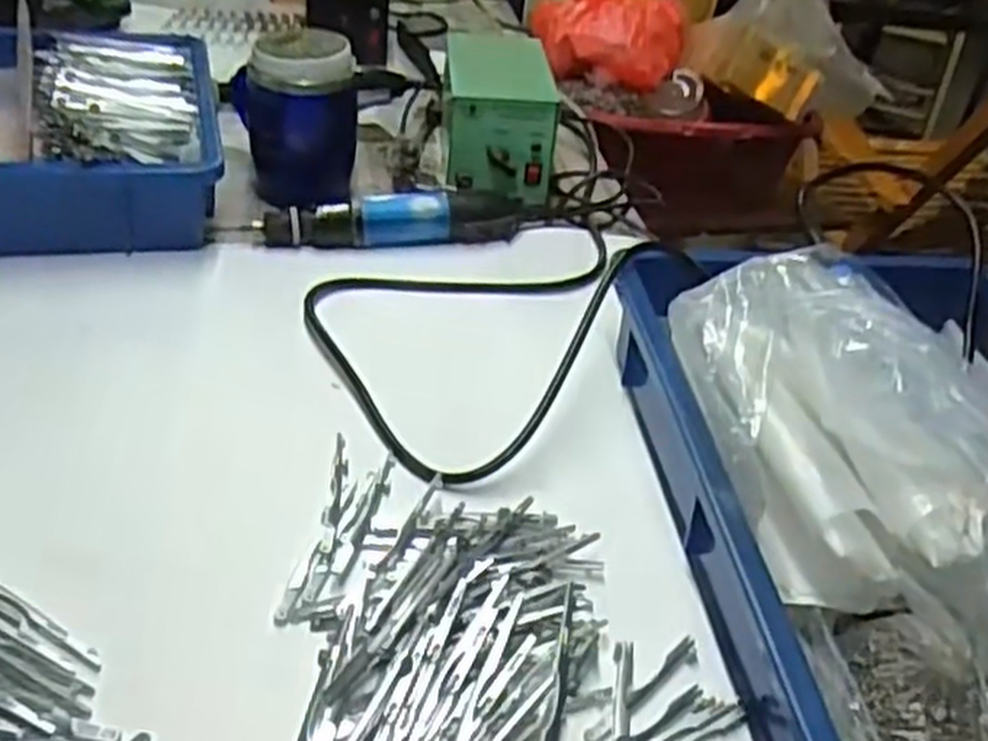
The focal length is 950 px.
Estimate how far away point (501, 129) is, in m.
0.785
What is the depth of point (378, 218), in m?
0.722
